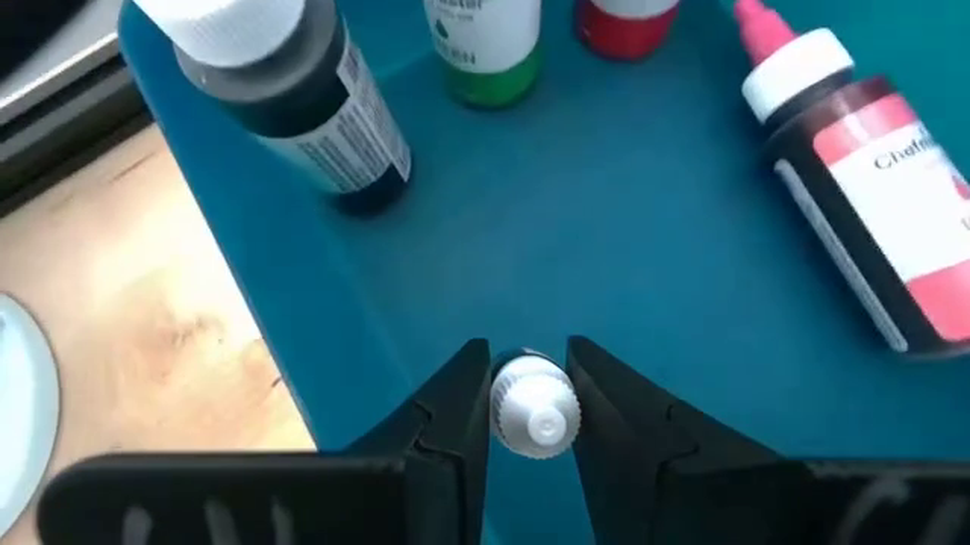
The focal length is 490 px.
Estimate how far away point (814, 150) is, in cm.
13.5
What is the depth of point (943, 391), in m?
0.15
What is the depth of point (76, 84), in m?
0.17
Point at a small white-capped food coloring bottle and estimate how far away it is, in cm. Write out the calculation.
Pixel: (534, 412)
Edge pixels: (535, 351), (535, 459)
Apparent size = 459 - 351 = 108 px
Physical size ~ 2.0 cm
Distance = focal length * physical size / apparent size = 490 * 2.0 / 108 = 9.1 cm
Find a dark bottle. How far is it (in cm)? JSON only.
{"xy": [296, 91], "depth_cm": 10.0}
